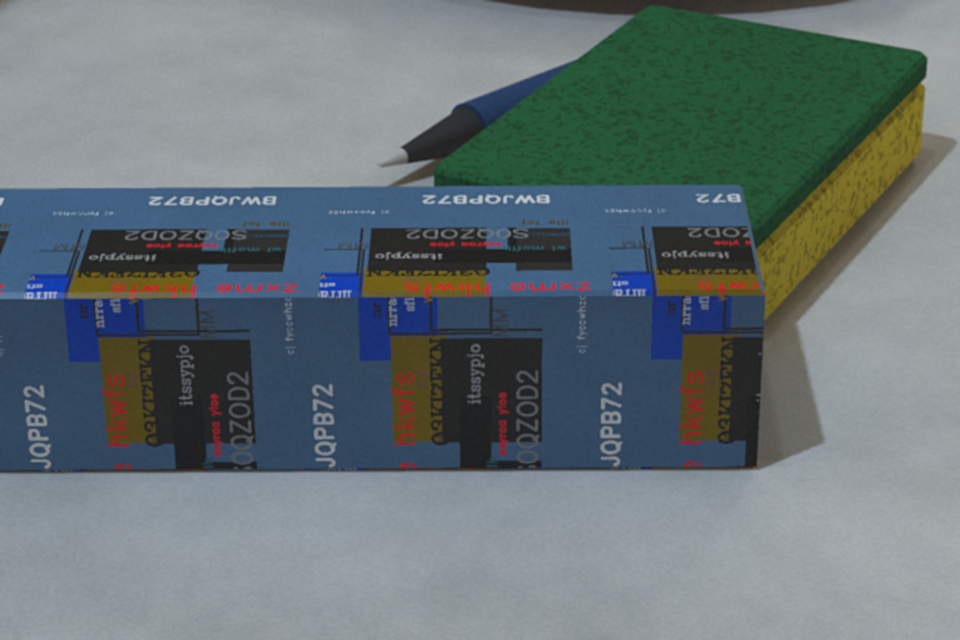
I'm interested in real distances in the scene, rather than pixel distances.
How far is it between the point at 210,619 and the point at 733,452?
99mm

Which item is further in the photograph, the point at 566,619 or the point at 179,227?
the point at 179,227

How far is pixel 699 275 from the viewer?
1.435 feet

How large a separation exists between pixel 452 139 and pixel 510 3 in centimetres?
10.8

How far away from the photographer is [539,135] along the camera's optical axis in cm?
51.9

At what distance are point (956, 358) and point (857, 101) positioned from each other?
73 millimetres

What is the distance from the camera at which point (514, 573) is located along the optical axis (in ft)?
1.38

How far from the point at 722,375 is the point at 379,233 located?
0.07 meters

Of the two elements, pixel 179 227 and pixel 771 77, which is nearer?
pixel 179 227

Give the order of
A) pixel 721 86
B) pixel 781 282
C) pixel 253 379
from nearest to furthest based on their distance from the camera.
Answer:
pixel 253 379
pixel 781 282
pixel 721 86

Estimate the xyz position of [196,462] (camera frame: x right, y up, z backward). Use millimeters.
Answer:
(-50, -25, -448)

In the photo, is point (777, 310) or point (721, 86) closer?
point (777, 310)

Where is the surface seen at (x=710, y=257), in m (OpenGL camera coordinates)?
(0.040, 0.011, -0.444)

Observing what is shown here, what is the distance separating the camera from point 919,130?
0.56 m

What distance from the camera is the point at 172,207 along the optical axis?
46.4 cm

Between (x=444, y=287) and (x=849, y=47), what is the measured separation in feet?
0.54

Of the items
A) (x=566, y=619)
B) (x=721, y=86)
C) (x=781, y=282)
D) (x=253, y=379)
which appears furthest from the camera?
(x=721, y=86)

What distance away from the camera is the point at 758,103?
0.53 m

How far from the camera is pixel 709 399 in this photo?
442mm

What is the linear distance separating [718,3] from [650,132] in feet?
0.49

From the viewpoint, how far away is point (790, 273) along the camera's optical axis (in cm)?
50.3

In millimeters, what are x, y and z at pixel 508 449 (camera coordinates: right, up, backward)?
(5, -23, -446)

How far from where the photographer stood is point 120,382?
440 millimetres
